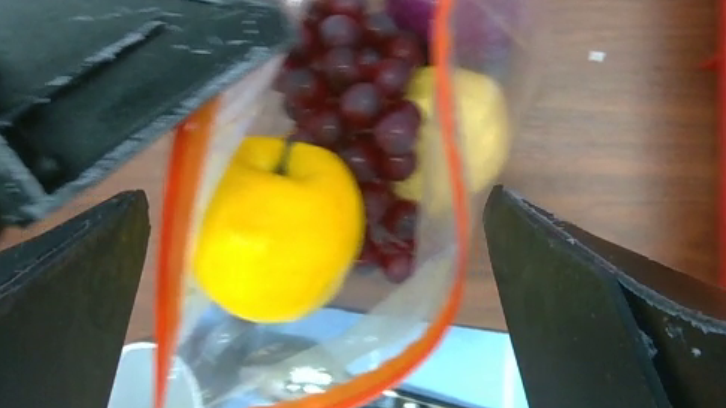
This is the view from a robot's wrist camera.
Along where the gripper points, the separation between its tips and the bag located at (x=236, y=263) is 1.7 cm.
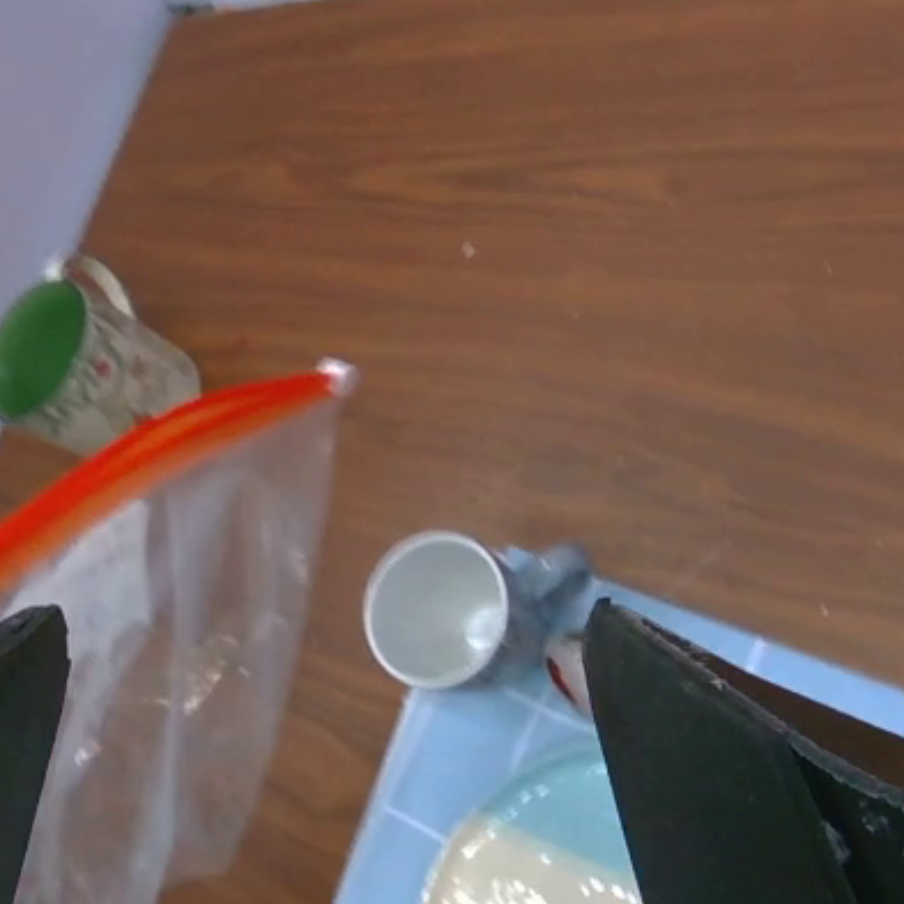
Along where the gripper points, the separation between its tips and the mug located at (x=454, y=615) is 15.4 cm.
